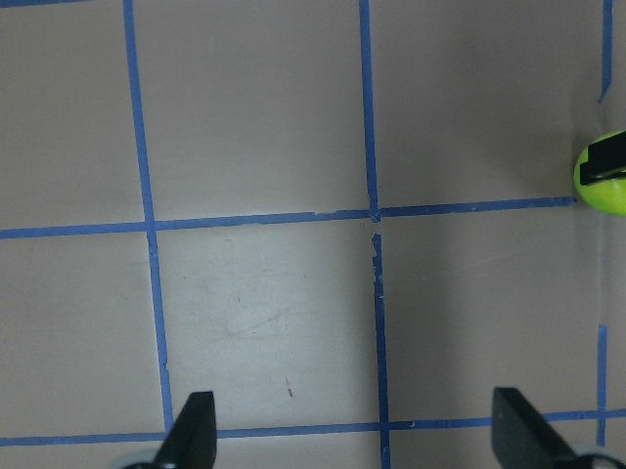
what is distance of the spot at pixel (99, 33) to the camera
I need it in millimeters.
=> The spot at pixel (99, 33) sits about 456mm away.
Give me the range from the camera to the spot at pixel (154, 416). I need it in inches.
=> Close to 19.9in.
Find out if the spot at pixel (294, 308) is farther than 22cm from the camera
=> Yes.
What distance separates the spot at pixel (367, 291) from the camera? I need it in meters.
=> Looks like 0.486m.
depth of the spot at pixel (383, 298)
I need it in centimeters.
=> I'd say 48.6cm.
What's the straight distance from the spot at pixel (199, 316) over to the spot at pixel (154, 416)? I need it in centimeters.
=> Looks like 12.8cm.
